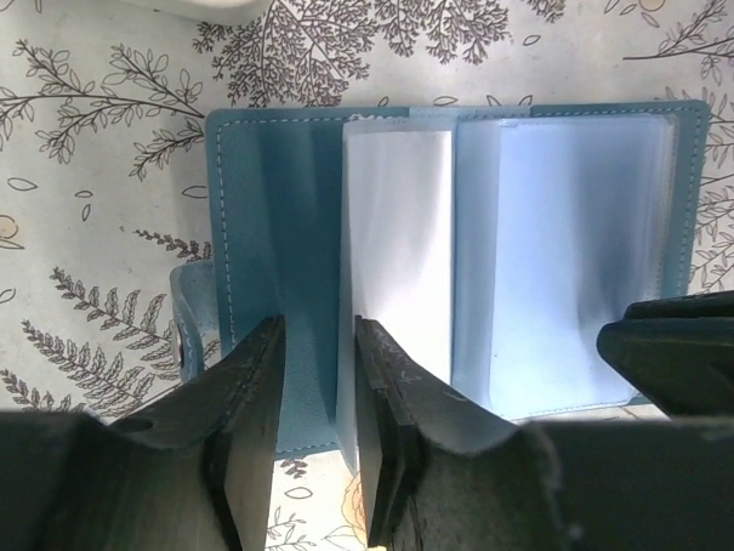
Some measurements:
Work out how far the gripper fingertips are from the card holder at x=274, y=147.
Around 5.4 cm, I'd say.
